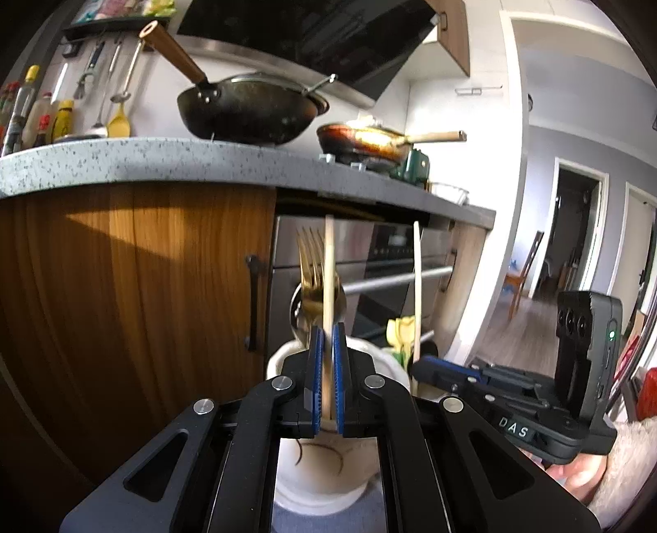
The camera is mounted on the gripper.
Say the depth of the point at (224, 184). 27.3 centimetres
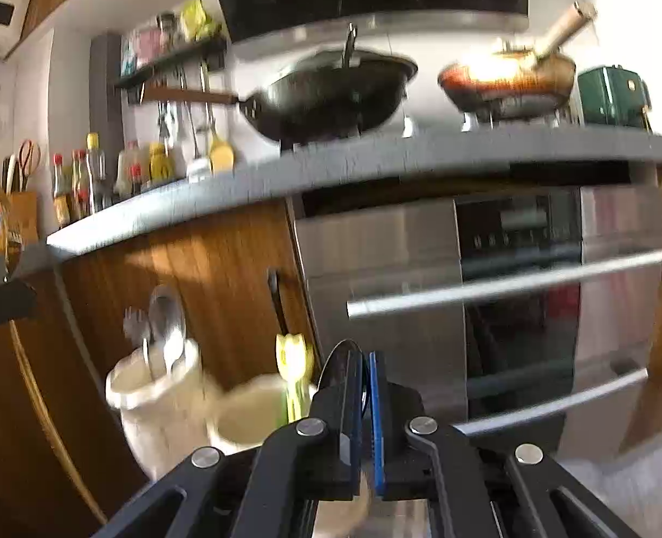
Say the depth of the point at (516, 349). 42.3 centimetres
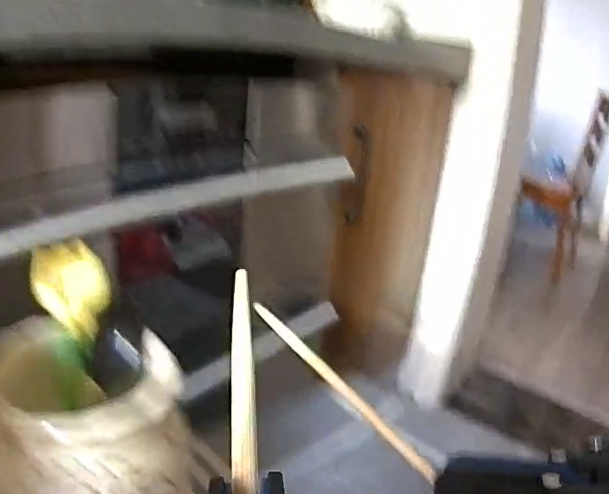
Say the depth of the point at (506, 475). 17.9 centimetres
